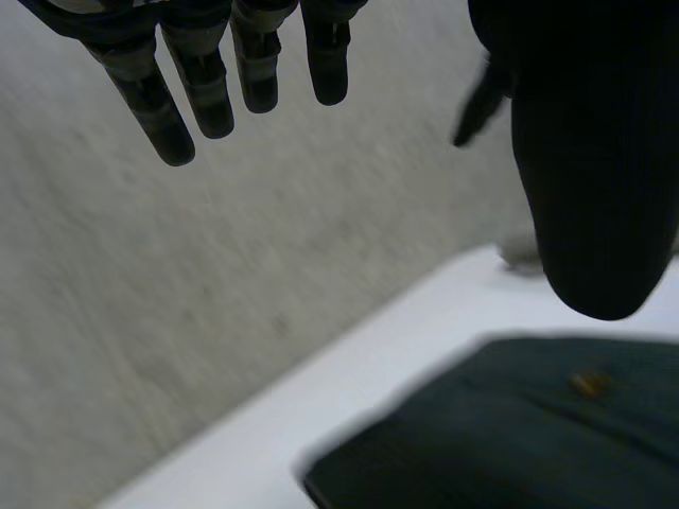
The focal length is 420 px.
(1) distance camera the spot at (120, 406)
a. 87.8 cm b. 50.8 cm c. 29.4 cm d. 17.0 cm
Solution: b
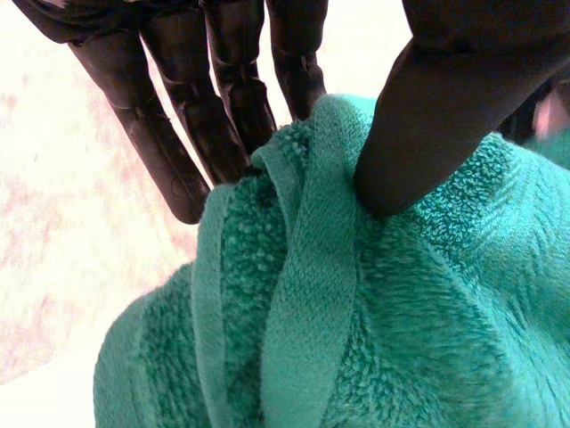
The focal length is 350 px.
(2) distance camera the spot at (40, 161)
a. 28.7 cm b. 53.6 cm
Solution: b
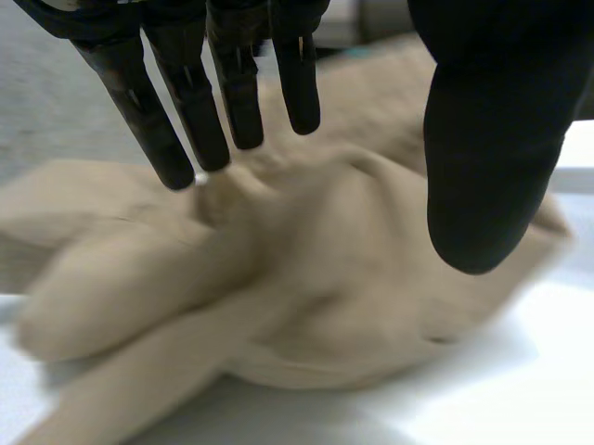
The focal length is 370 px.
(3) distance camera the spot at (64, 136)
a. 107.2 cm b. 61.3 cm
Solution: b
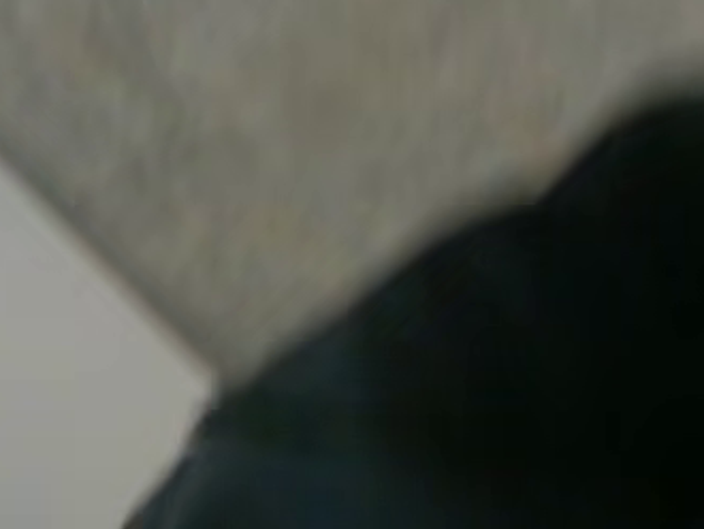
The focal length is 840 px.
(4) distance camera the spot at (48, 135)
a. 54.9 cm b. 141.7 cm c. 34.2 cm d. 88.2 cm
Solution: a
